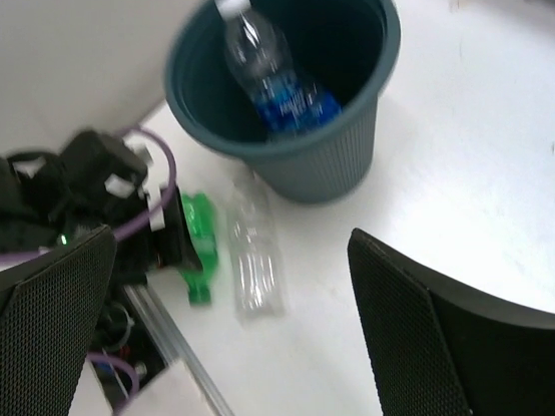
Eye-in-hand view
1. Tell me which is closer to the gripper's fingertips, the green bottle or the bin @ <337, 17>.
The bin.
2. If the robot picked up the green bottle and carried it to the white cap @ <231, 2>, would that object end up farther from the camera or closer to it than where it started?
Closer.
3. With respect to the bin @ <337, 17>, is the white cap @ <231, 2> on the right or the left as seen in the photo?
Left.
